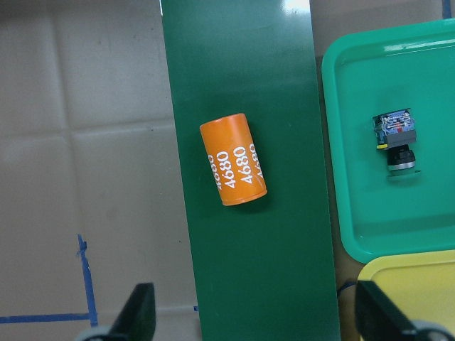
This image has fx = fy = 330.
Relative to the gripper, the orange cylinder seen at (226,135) is on the left.
The approach depth from the fingertips to the orange cylinder seen at (226,135) is about 15.3 cm.
